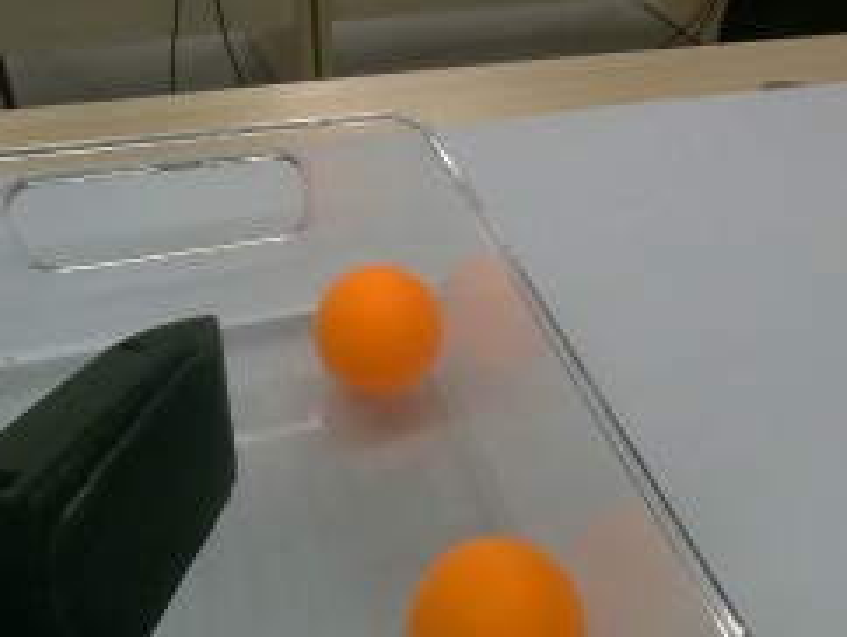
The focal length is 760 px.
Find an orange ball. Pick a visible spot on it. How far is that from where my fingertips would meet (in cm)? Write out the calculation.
Where the fingertips would meet: at (555, 351), depth: about 11.4 cm
Orange ball: at (498, 607), depth: about 16.6 cm
Ahead = object depth - fingertip depth = 16.6 - 11.4 = 5.2 cm
Right of the fingertips: about -0.8 cm
Down from the fingertips: about 6.0 cm
Distance = sqrt(ahead^2 + right^2 + down^2) = sqrt(5.2^2 + (-0.8)^2 + 6.0^2) = 8.0 cm
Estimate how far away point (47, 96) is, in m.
1.58
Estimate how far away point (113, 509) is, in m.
0.07
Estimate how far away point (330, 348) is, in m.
0.23
